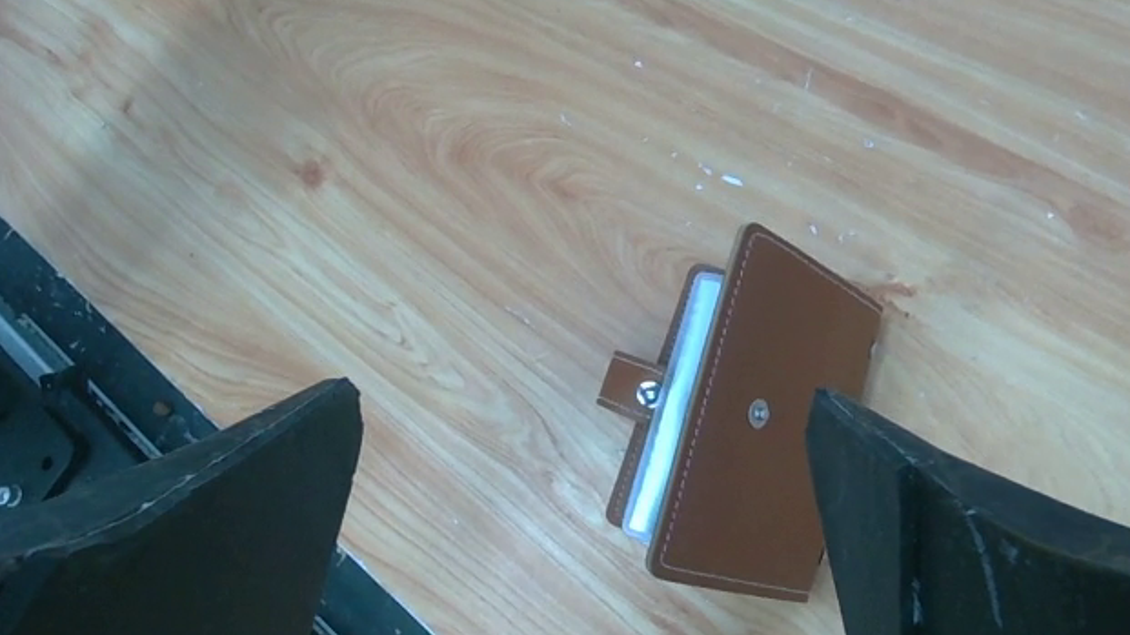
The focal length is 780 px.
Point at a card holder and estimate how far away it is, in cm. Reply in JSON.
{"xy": [776, 324], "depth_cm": 22.6}
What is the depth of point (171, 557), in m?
0.09
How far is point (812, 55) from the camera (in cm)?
31.7
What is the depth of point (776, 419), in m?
0.23
